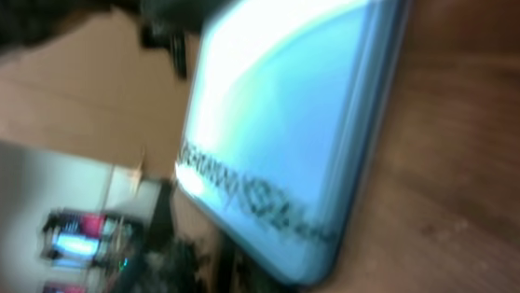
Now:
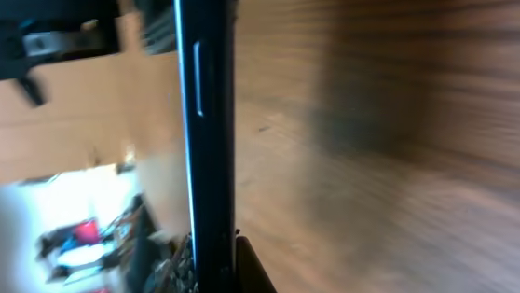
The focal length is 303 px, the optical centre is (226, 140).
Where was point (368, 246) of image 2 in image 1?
out of view
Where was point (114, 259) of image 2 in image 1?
[101, 262]
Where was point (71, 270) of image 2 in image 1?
[61, 254]
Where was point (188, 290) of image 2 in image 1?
on the gripper
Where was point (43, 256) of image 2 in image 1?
[44, 229]
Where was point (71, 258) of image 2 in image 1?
[66, 243]
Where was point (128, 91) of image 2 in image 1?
hidden
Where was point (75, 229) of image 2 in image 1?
[82, 215]
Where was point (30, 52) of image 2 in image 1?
moved
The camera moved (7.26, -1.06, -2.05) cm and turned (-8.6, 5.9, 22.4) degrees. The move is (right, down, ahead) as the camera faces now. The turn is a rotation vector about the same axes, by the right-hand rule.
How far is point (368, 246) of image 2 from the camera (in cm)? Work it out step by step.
In image 1: out of view, so can't triangulate
Depth by eye ≈ 13.1 cm
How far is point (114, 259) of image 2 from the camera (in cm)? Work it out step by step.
In image 1: (101, 262)
Lens distortion: small
With the camera's turn undone = (101, 262) rotated by (8.6, -5.9, -22.4) degrees = (120, 259)
Shift in x = 120 - 114 = 6 px, too small to triangulate
Depth by eye ≈ 235.6 cm
